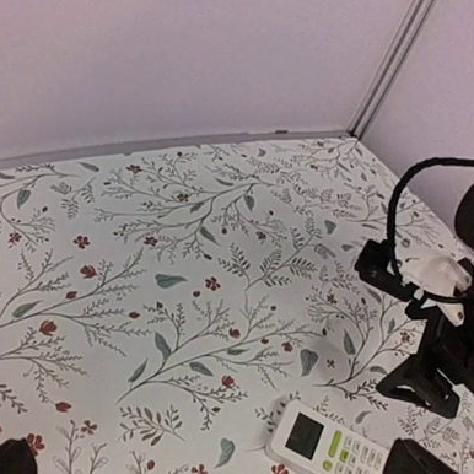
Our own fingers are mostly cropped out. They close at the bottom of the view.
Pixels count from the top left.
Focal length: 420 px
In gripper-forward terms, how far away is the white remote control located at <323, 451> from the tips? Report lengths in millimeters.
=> Approx. 162 millimeters
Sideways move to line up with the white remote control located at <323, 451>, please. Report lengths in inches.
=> 3.8 inches right
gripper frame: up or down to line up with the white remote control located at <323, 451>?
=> Down
